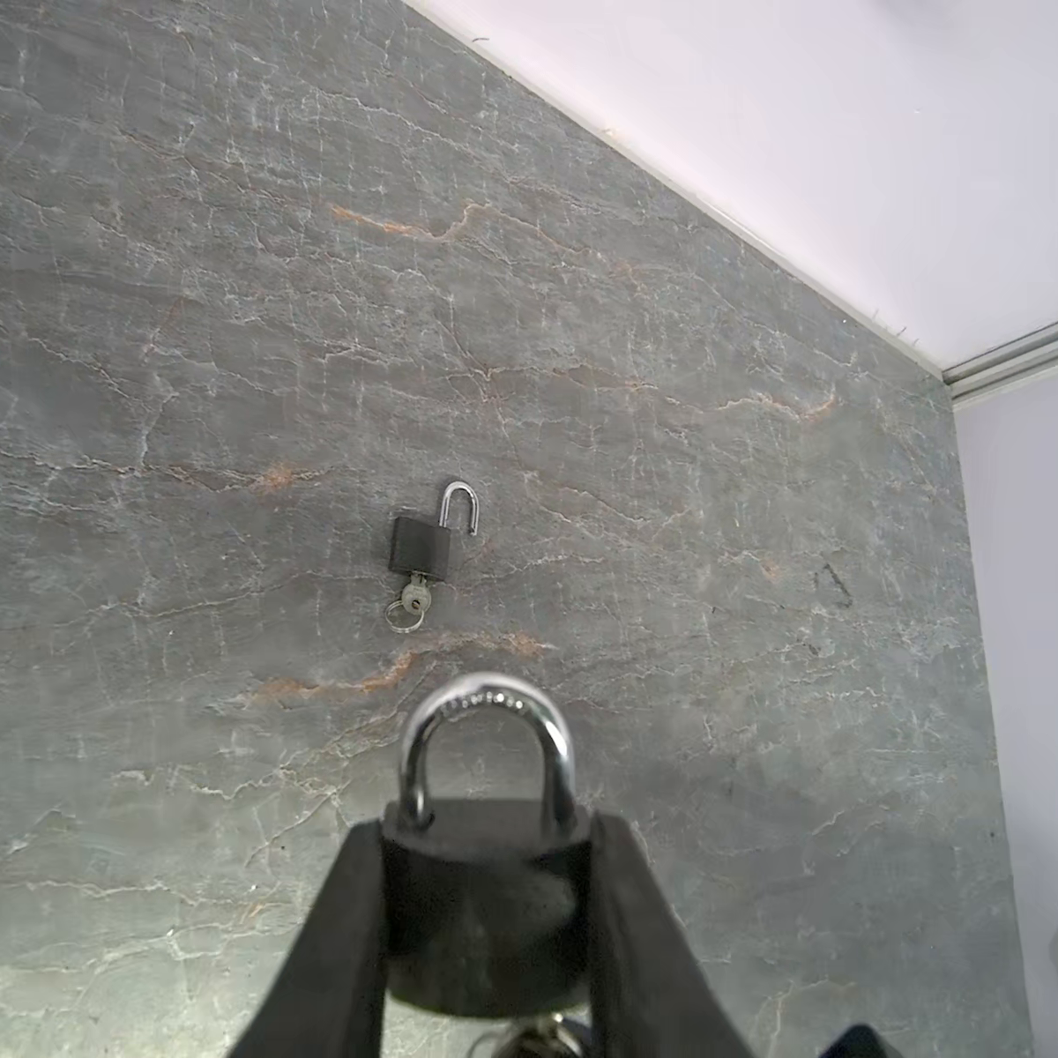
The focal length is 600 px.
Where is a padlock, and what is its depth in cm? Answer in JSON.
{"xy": [489, 865], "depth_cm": 8.1}
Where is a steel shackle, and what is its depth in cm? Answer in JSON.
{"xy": [483, 689], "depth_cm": 8.7}
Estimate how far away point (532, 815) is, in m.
0.091
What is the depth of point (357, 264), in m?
0.365
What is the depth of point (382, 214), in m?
0.382
